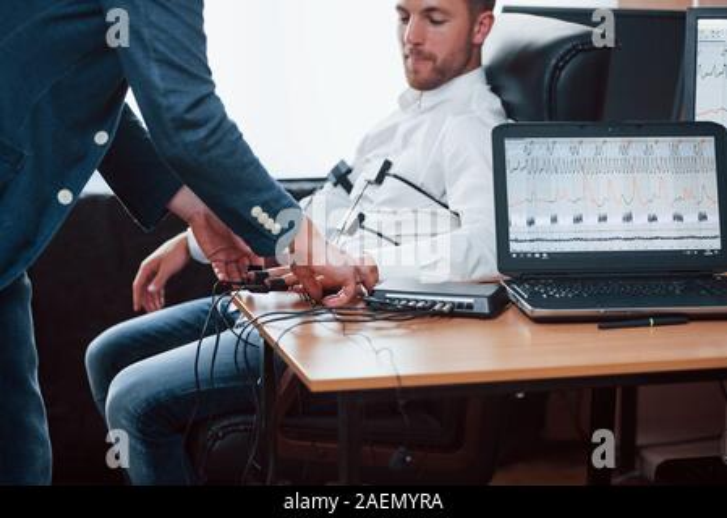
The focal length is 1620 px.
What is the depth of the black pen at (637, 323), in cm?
235.7
